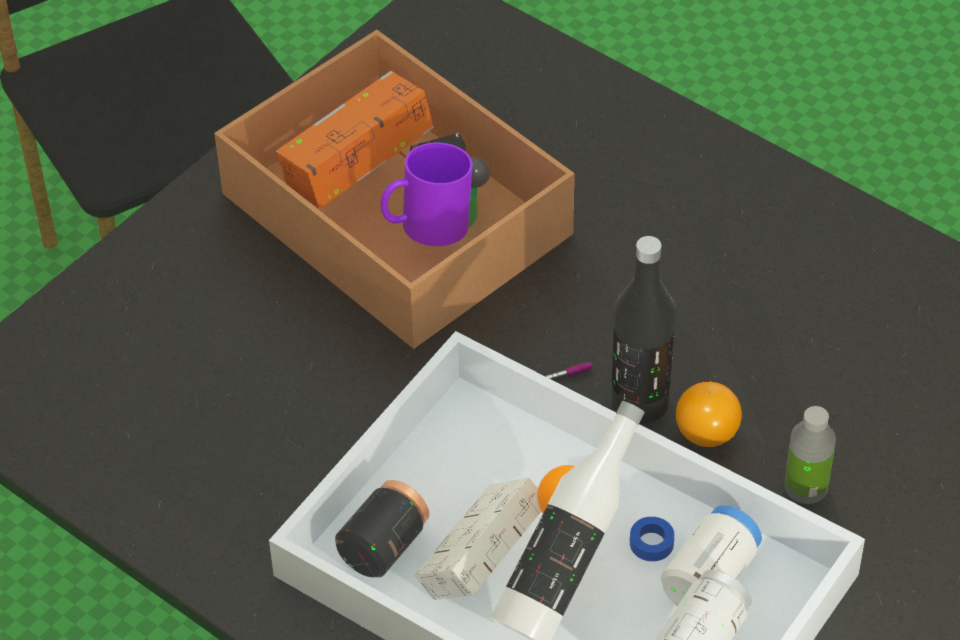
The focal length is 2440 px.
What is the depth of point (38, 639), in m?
4.06
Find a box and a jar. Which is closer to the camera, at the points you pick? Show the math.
Box: at (355, 139), depth: about 330.6 cm
Jar: at (713, 550), depth: about 294.0 cm
Comparison: 294.0 < 330.6
Answer: jar
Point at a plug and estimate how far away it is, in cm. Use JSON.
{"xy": [571, 370], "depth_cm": 321.6}
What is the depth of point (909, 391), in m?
3.20
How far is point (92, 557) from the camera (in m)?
4.17
